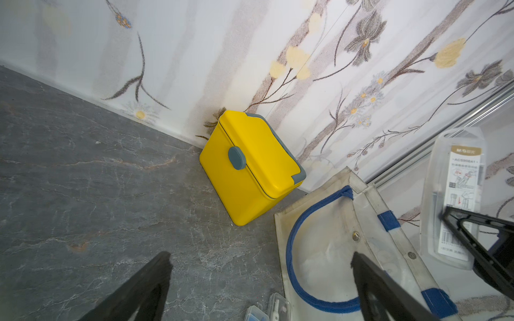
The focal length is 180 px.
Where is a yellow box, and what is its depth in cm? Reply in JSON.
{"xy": [252, 168], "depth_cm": 35.0}
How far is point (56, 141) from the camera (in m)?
0.29
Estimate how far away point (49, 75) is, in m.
0.36
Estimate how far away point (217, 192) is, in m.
0.42
